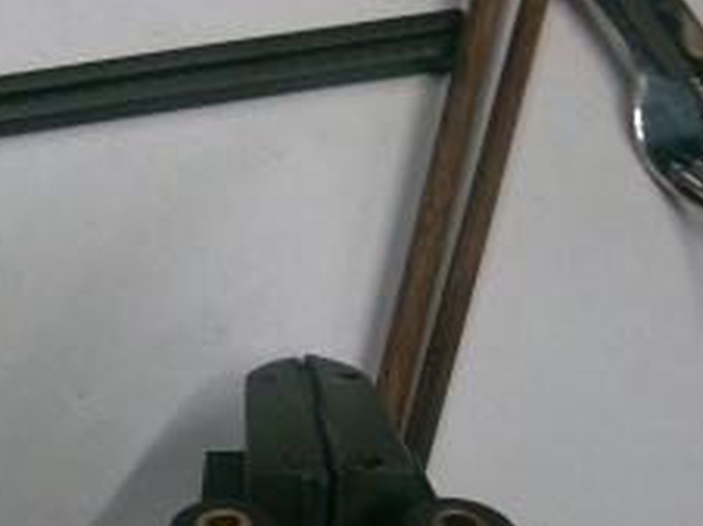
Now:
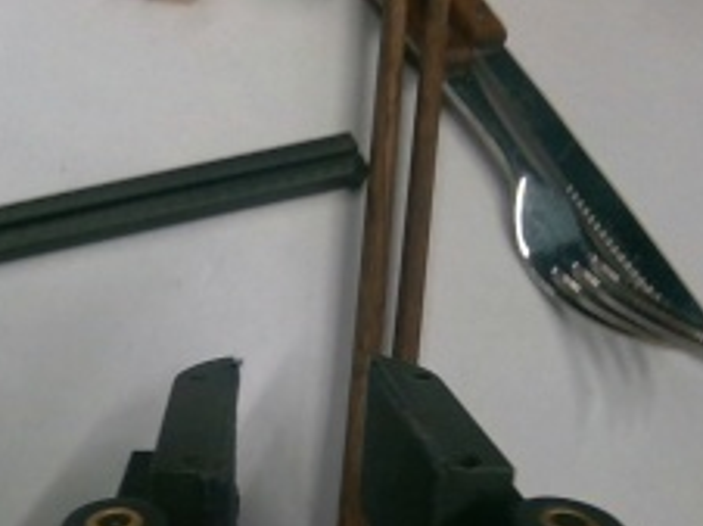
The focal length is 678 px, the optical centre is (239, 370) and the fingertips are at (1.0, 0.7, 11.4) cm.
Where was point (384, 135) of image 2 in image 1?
[481, 21]
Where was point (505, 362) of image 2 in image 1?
[618, 256]
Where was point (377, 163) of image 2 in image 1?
[470, 53]
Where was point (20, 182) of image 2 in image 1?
[111, 41]
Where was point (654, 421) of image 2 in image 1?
out of view
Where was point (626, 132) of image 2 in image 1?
out of view
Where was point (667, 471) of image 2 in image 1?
out of view
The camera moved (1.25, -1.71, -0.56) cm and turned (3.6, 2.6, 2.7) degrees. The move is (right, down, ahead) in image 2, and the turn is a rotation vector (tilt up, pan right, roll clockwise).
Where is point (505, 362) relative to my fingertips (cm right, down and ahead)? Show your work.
Match in image 1: (618, 256)
Lens distortion: small
Without the rotation = (618, 256) rotated by (-3.6, -2.6, -2.7) degrees = (571, 285)
Parallax in y = 285 - 362 = -77 px
Pixels from centre = 285 - 370 = -85 px
Depth = (focal length * move down - pixels from centre * move ahead) / parallax = (678 * (-1.71) - (-85) * (-0.56)) / (-77) = (-1159.38 - 47.6) / (-77) = -1206.98 / (-77) = 15.7 cm
Right of the camera = (x - centre x) * depth / focal length = (505 - 239) * 15.7 / 678 = 6.2 cm
Down from the camera = (y - centre y) * depth / focal length = (362 - 370) * 15.7 / 678 = -0.2 cm
Offset = (right, down, depth) - fingertips = (6.2, -0.2, 15.7) - (1.0, 0.7, 11.4) = (5.2, -0.9, 4.3) cm
Is that point where the fingertips would close? no
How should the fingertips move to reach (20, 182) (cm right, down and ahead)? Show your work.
Match in image 1: (111, 41)
Lens distortion: small
Without the rotation = (111, 41) rotated by (-3.6, -2.6, -2.7) degrees = (69, 96)
Parallax in y = 96 - 182 = -86 px
Pixels from centre = 96 - 370 = -274 px
Depth = (focal length * move down - pixels from centre * move ahead) / parallax = (678 * (-1.71) - (-274) * (-0.56)) / (-86) = (-1159.38 - 153.44) / (-86) = -1312.82 / (-86) = 15.3 cm
Right of the camera = (x - centre x) * depth / focal length = (20 - 239) * 15.3 / 678 = -4.9 cm
Down from the camera = (y - centre y) * depth / focal length = (182 - 370) * 15.3 / 678 = -4.2 cm
Offset = (right, down, depth) - fingertips = (-4.9, -4.2, 15.3) - (1.0, 0.7, 11.4) = (-5.9, -4.9, 3.9) cm
Is that point where the fingertips would close? no
